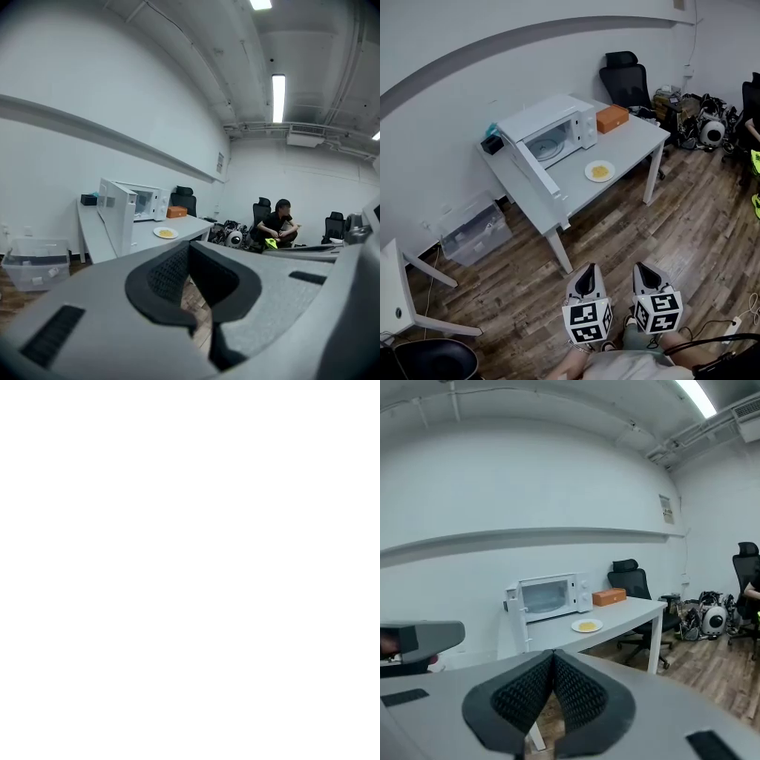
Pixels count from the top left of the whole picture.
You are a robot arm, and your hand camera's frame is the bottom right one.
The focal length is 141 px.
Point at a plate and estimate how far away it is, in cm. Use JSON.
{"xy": [587, 625], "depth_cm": 66.7}
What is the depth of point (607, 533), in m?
1.815
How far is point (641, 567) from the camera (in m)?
2.031
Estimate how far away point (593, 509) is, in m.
1.569
